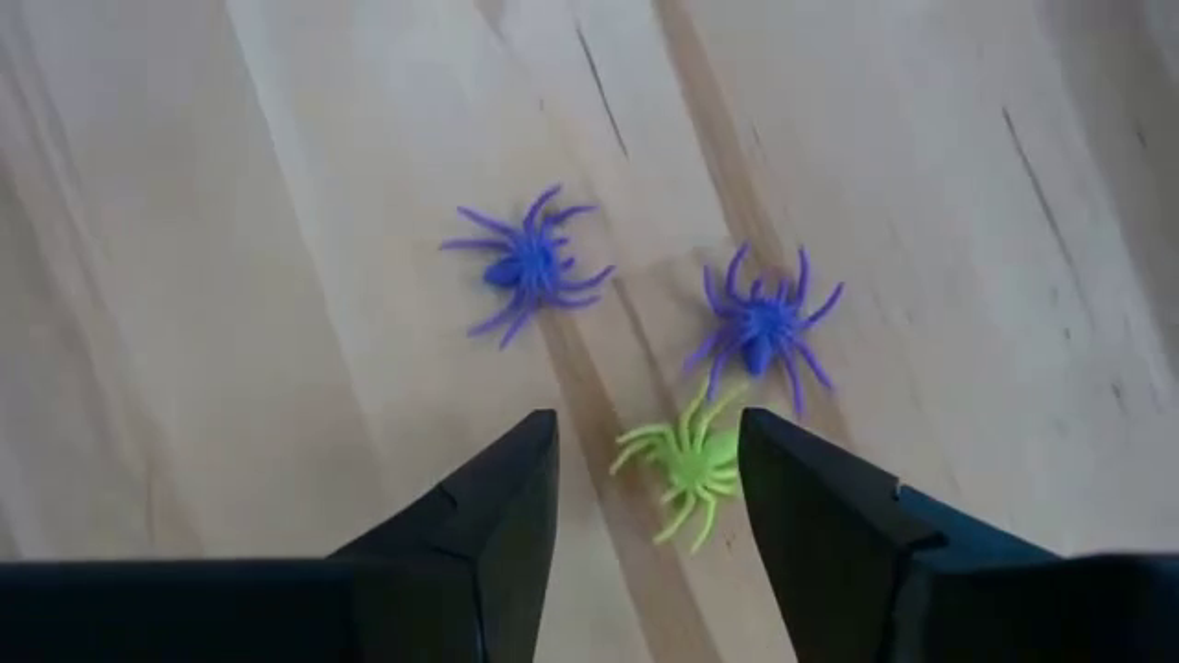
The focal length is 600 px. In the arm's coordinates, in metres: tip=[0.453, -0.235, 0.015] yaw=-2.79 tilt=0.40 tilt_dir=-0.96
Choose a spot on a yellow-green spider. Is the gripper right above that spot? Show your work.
Yellow-green spider: at (686, 466)
Going straight down, the gripper lands at: (659, 423)
Error right in the picture ~ 0.005 m
Error up in the picture ~ -0.008 m
Picture right, in the arm's axes = (cos(yaw), sin(yaw)) = (cos(-2.79), sin(-2.79)) = (-0.939, -0.344)
Picture up, in the arm's axes = (-sin(yaw), cos(yaw)) = (0.344, -0.939)
Move = error right * picture right + error up * picture up = 0.005 * (-0.939, -0.344) + (-0.008) * (0.344, -0.939) = (-0.007, 0.006) m
New position = tip + move = (0.453, -0.235) + (-0.007, 0.006) = (0.446, -0.229) m
Length of the move = sqrt((-0.007)**2 + 0.006**2) = 0.009 m
Lined up (within 0.02 m)? 0.009 < 0.02, so yes
